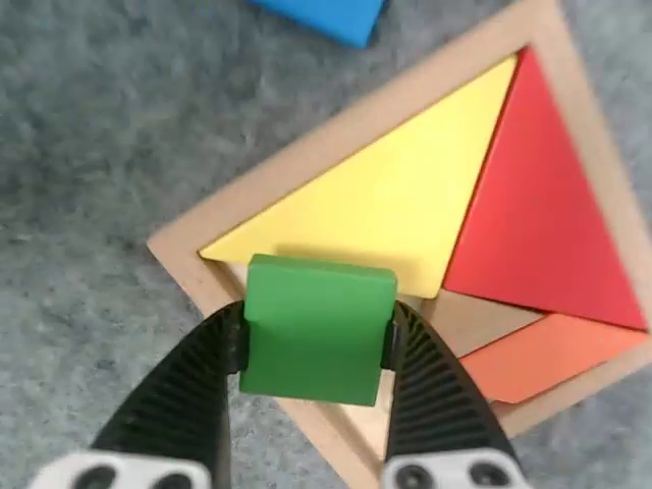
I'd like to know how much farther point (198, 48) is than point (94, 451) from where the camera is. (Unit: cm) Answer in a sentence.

Point (198, 48) is farther by 4.4 centimeters.

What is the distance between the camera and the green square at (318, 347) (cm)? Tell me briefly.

Estimated at 11.7 centimeters.

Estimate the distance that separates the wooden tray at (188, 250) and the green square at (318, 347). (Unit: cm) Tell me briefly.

About 4.6 centimeters apart.

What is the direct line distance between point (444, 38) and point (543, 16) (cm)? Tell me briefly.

Looks like 2.5 centimeters.

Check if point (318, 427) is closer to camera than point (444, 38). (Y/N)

N

